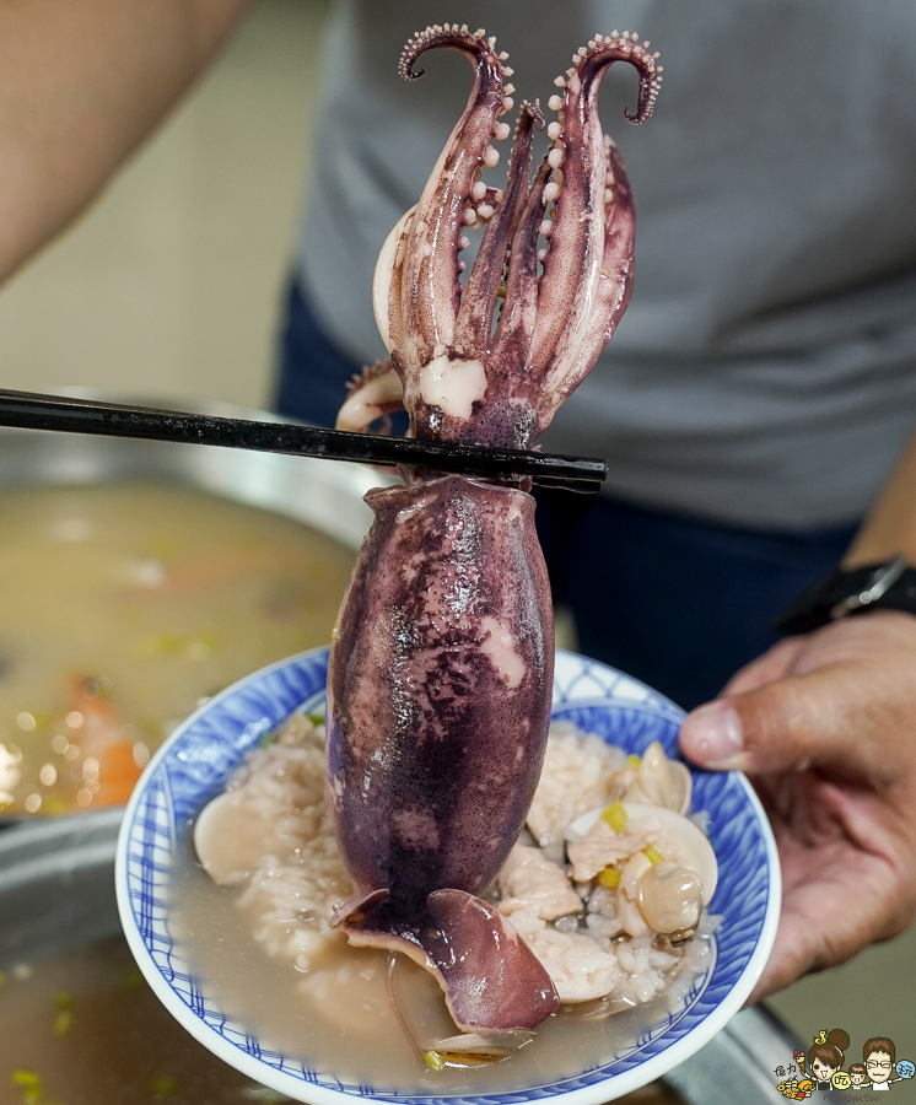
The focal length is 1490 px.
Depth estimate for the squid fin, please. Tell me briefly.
338 millimetres or so.

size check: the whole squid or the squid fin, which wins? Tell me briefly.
The whole squid, in real size.

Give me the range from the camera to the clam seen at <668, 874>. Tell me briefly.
360 millimetres or so.

